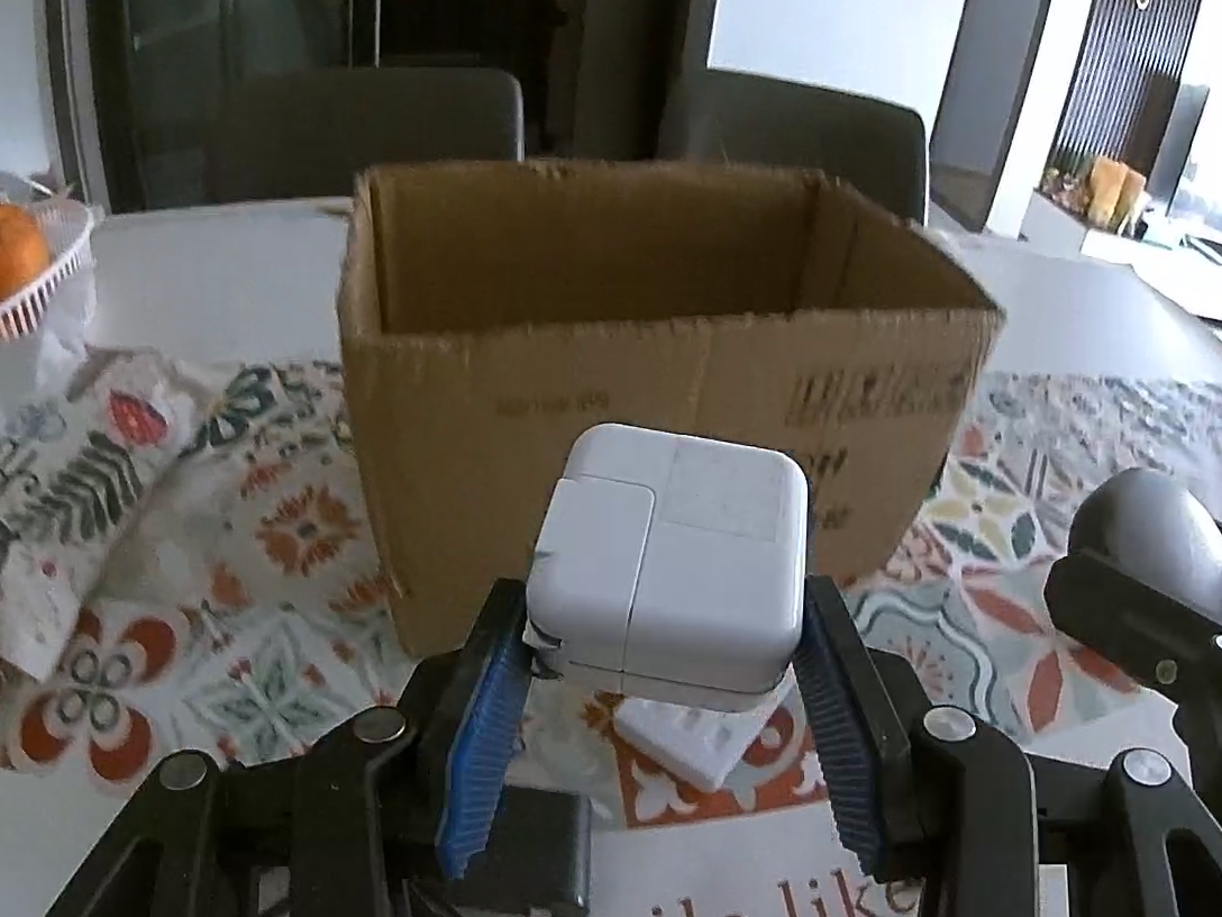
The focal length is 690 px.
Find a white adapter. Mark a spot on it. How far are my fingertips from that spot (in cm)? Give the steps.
Where the fingertips would meet: at (660, 601), depth ≈ 13.1 cm
White adapter: at (666, 582), depth ≈ 10.1 cm
Ahead = object depth − fingertip depth = 10.1 − 13.1 = -3.0 cm
Right of the fingertips ≈ 0.1 cm
Down from the fingertips ≈ -1.1 cm
Distance = √(ahead² + right² + down²) = √((-3.0)² + 0.1² + (-1.1)²) = 3.2 cm
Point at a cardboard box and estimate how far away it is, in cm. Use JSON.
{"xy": [516, 309], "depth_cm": 32.9}
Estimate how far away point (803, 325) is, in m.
0.202
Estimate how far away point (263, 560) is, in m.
0.283
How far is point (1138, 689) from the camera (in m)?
0.280
